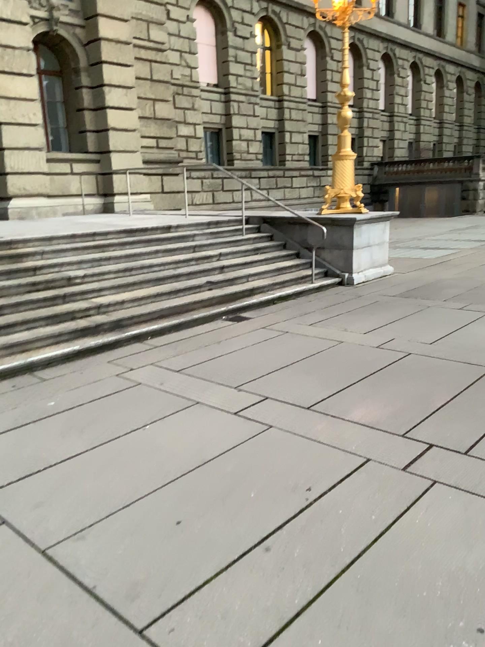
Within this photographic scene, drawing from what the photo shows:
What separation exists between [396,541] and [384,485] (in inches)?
18.8

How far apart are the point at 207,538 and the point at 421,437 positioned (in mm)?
1636

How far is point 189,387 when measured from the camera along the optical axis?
4.55 meters

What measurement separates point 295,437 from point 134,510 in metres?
1.21

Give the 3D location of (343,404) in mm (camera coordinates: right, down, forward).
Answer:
(766, 660, 4023)

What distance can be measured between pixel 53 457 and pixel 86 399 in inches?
38.8

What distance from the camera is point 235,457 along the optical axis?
10.7 ft

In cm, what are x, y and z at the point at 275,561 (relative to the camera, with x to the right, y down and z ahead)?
(15, 107, 234)

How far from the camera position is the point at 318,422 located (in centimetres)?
374

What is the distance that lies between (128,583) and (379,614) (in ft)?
3.31

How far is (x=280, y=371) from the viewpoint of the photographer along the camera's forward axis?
4809 mm

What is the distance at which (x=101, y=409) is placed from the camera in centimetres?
412

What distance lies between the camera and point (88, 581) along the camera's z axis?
2258 millimetres

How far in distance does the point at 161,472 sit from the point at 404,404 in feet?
6.20

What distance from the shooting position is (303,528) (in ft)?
8.38

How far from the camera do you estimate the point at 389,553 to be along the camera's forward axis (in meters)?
2.35

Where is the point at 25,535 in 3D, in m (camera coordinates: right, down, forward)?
(-1.04, 1.06, 2.59)

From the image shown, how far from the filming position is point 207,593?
2.16m
